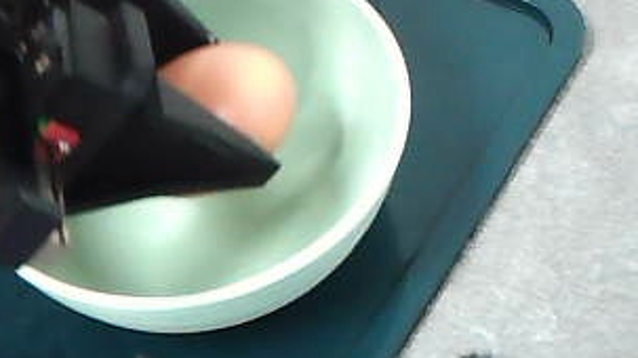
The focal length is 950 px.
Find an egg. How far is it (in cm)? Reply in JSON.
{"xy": [238, 81], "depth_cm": 28.0}
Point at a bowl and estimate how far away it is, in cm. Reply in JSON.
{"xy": [165, 264], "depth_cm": 31.0}
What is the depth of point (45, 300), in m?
0.313
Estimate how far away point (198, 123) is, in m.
0.250
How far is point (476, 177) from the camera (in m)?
0.324
